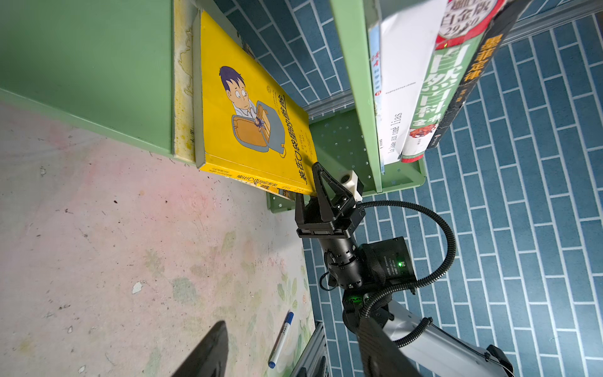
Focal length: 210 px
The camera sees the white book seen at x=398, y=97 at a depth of six inches.
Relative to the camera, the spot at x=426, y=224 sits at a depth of twenty-six inches.
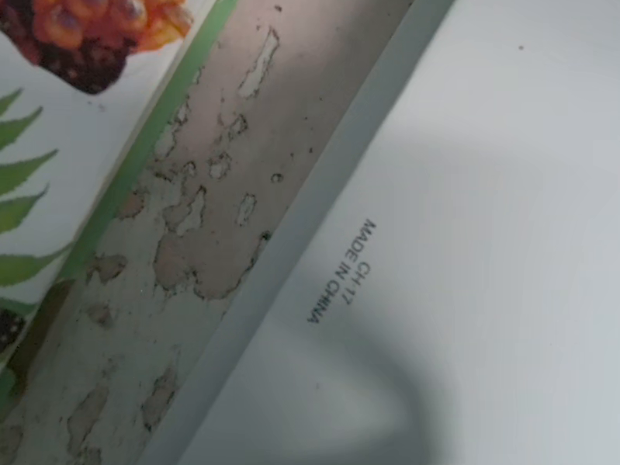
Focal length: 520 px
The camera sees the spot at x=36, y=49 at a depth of three inches.
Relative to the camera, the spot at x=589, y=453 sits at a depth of five inches.
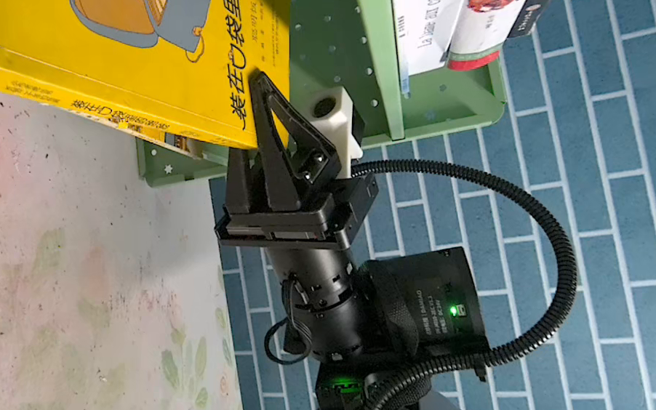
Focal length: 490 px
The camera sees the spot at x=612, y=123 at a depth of twenty-eight inches.
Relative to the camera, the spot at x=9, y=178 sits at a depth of thirteen inches.
